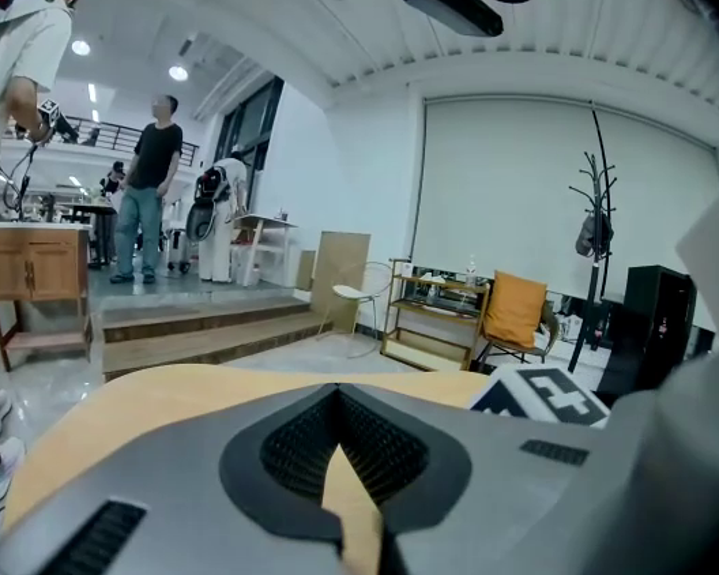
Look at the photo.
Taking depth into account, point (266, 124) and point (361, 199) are 341 cm apart.
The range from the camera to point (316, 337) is 178 cm.
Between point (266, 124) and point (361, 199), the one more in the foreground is point (361, 199).
